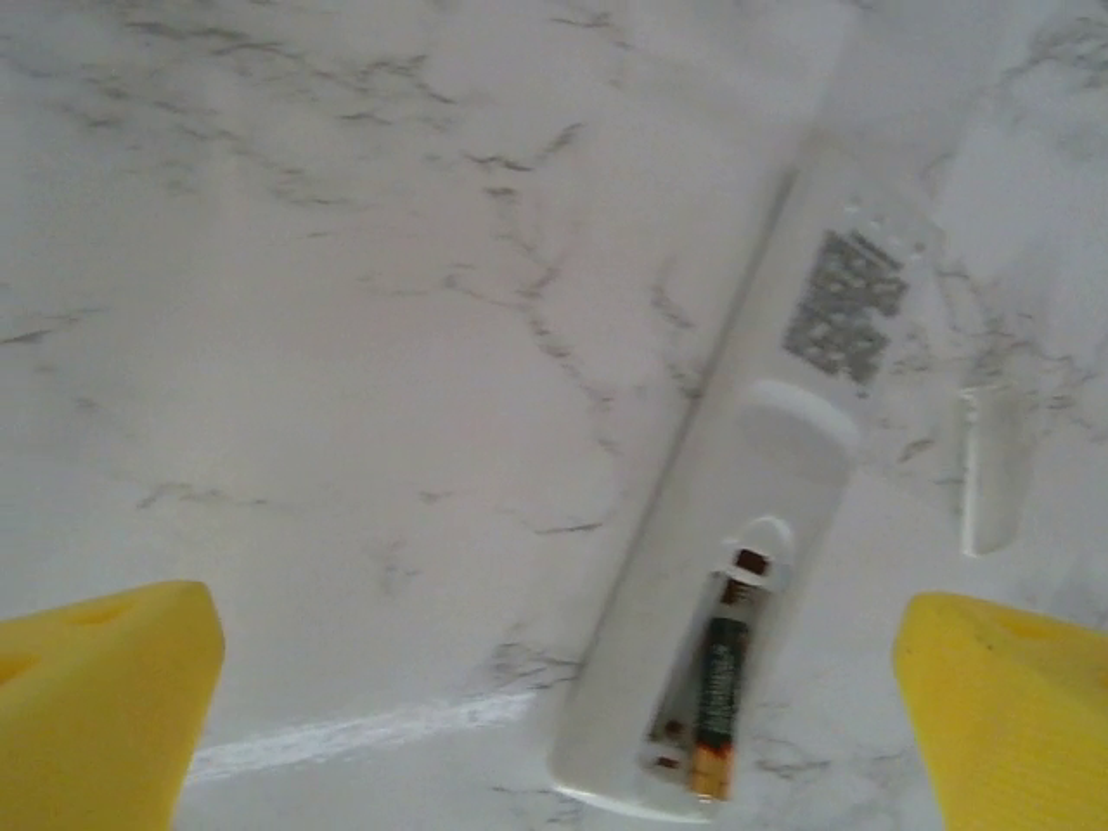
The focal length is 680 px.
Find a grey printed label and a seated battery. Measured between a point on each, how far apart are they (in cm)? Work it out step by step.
Grey printed label: at (849, 303), depth ≈ 17.9 cm
Seated battery: at (715, 684), depth ≈ 17.2 cm
Gap across the image ≈ 10.5 cm
Depth gap = 17.9 − 17.2 = 0.7 cm
Distance = √(gap across the image² + depth gap²) = √(10.5² + 0.7²) = 10.5 cm
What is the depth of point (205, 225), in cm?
14.1
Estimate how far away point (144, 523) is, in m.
0.142
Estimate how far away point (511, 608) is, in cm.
17.4
